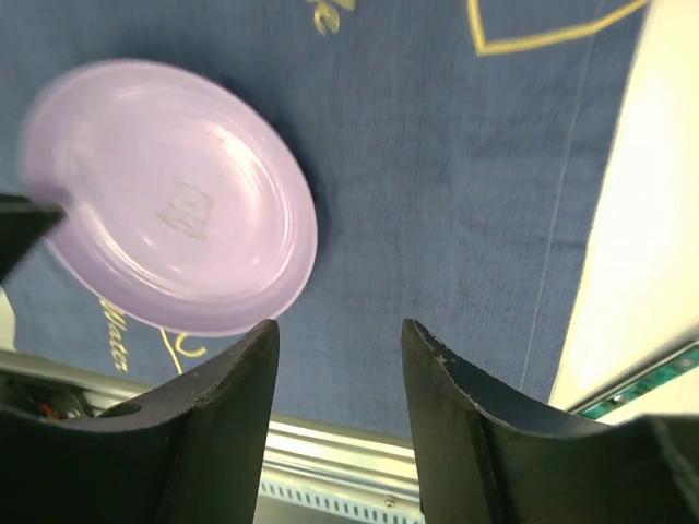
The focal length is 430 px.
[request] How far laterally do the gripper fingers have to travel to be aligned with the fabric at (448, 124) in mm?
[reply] right 59
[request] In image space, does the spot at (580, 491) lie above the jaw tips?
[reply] no
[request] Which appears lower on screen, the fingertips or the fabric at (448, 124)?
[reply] the fingertips
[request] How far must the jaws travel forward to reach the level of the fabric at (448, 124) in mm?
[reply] 132
